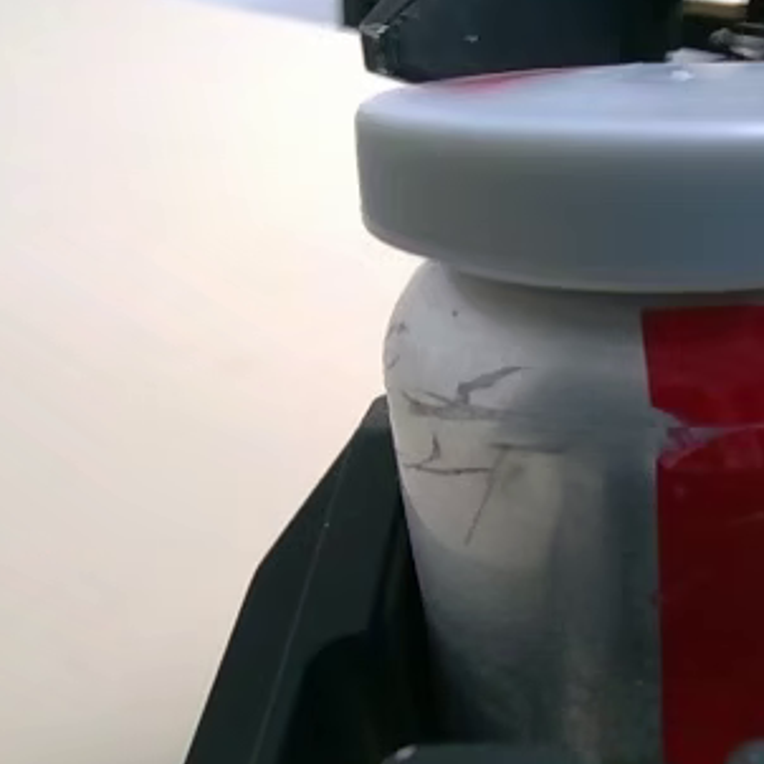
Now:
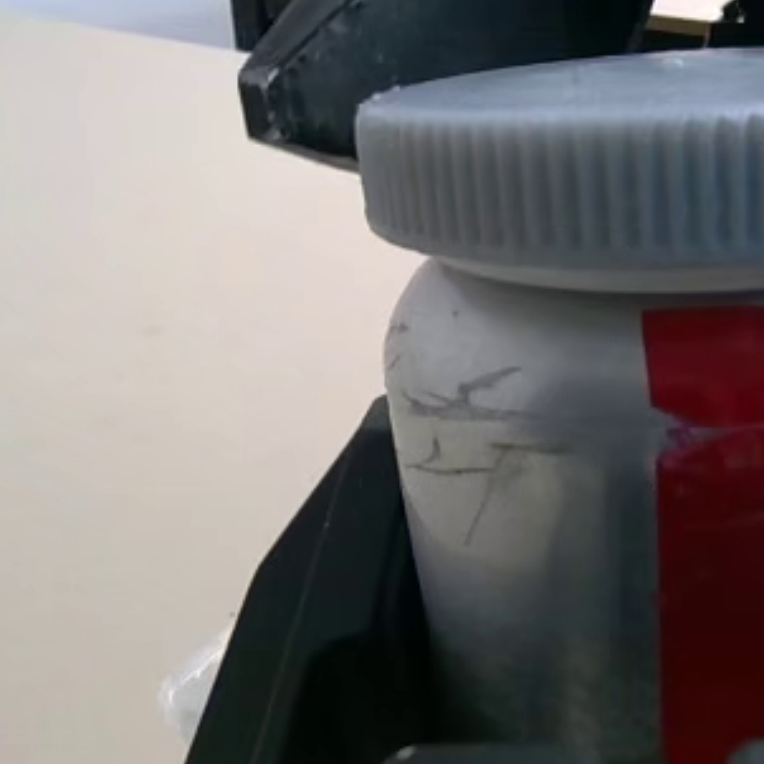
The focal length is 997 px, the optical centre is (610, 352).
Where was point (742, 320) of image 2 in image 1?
moved
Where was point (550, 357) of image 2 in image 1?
moved
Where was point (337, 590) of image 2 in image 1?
on the gripper
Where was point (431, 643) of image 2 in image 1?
on the gripper
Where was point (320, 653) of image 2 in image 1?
on the gripper
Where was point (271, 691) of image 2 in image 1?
on the gripper
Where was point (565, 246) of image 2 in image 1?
on the gripper
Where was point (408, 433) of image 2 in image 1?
on the gripper
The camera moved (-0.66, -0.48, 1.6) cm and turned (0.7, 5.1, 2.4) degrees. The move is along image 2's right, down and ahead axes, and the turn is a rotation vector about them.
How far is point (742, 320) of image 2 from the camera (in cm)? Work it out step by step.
In image 1: it moved, so can't triangulate
Estimated depth ≈ 7.2 cm
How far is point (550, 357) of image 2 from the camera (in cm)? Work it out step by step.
In image 1: it moved, so can't triangulate
Estimated depth ≈ 7.3 cm
